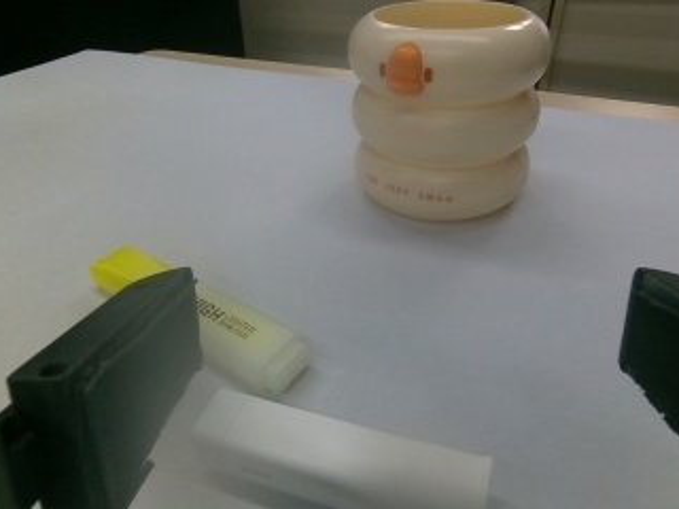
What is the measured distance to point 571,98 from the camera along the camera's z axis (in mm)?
449

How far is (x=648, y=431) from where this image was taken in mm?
147

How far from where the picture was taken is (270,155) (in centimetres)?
33.4

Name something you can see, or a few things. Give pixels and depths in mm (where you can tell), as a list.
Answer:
- cup (446, 104): 211 mm
- highlighter (206, 319)
- white marker (344, 463): 138 mm

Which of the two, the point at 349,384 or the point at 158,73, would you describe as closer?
the point at 349,384

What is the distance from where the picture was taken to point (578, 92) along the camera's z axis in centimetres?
135.7

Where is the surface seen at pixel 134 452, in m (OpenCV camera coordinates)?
(-0.031, 0.030, 0.071)

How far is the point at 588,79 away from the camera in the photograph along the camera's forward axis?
1326mm

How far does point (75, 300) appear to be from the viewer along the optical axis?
0.226 meters

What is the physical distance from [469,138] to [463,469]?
150 millimetres

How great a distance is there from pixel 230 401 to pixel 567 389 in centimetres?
12.0

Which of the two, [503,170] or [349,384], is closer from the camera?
[349,384]

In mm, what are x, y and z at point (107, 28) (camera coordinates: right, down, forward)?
(-503, -492, 1030)

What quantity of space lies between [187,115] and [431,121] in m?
0.263

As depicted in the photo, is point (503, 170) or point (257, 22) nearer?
point (503, 170)

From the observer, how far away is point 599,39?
4.134 ft

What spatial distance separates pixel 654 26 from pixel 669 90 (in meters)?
0.186

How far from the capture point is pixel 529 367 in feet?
0.564
